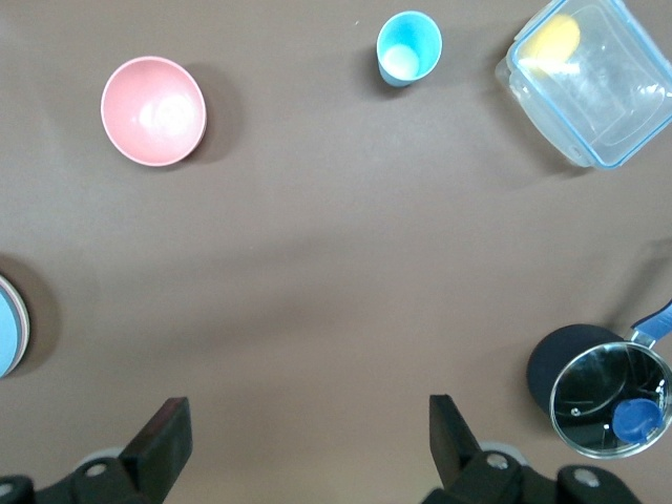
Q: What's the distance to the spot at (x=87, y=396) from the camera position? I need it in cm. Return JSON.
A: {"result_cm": 64.7}
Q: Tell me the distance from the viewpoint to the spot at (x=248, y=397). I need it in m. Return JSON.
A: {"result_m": 0.641}
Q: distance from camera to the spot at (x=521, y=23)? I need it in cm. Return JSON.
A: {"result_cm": 53.7}
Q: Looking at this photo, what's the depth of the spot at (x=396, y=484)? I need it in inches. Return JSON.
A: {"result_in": 26.1}
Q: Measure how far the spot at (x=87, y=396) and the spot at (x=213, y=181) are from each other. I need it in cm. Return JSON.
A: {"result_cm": 40.7}
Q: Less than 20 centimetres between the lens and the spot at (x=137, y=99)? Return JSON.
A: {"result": false}
